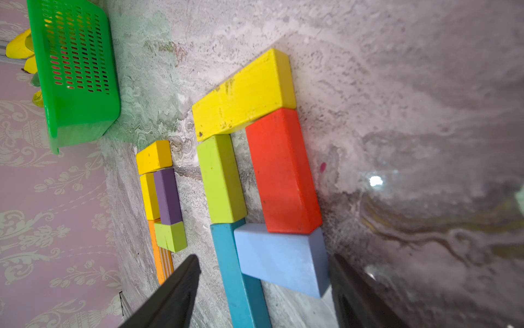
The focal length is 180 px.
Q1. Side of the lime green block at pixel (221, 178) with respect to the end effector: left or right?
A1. left

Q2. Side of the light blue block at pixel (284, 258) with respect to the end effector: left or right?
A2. right

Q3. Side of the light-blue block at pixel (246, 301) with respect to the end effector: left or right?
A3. left

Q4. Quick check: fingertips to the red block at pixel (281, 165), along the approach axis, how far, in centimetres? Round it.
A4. 2

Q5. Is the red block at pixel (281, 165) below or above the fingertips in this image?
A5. Above

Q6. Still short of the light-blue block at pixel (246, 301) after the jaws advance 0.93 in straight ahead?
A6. No

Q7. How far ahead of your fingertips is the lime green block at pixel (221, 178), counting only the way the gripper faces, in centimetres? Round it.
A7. 5

